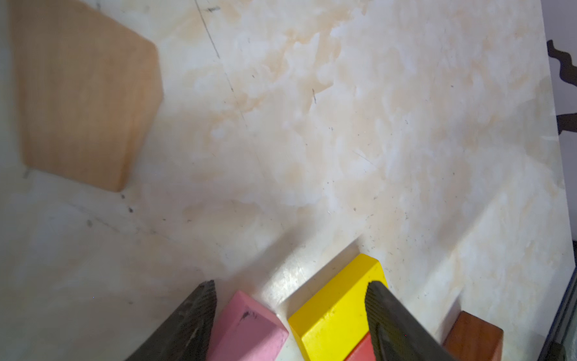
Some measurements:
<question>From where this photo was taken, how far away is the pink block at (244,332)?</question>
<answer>92 millimeters.</answer>
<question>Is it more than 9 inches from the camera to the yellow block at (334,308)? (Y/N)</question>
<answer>N.</answer>
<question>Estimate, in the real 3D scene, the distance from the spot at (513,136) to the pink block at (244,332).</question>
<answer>358 millimeters.</answer>
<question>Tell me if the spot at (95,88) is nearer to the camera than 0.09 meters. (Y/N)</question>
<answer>Y.</answer>
